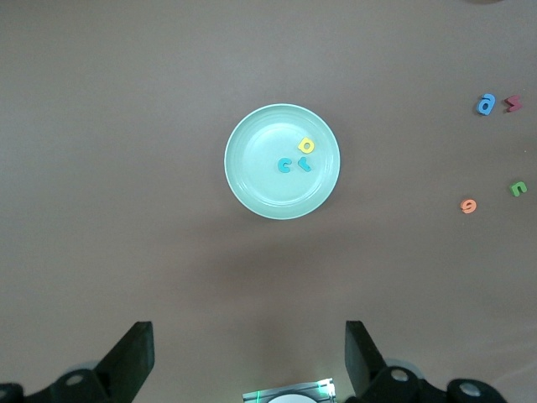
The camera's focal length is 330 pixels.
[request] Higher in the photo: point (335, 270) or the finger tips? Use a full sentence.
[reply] Point (335, 270) is higher in the photo.
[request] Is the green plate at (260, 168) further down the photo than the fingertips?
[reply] No.
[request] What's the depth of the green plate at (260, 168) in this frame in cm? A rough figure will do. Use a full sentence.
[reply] The distance from the camera to the green plate at (260, 168) comes out to 57 cm.
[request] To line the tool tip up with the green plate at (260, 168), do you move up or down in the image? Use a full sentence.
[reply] For the fingers to point right at the green plate at (260, 168), the wrist-cam view says move up.
